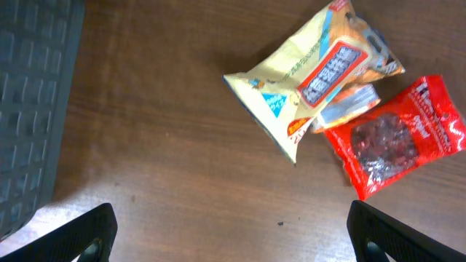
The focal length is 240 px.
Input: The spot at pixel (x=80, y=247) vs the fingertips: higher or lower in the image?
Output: lower
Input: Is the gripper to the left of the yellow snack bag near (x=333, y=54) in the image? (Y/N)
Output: Y
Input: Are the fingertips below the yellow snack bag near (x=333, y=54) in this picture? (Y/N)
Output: Y
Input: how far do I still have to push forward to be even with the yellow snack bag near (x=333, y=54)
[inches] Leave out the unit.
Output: 8.8
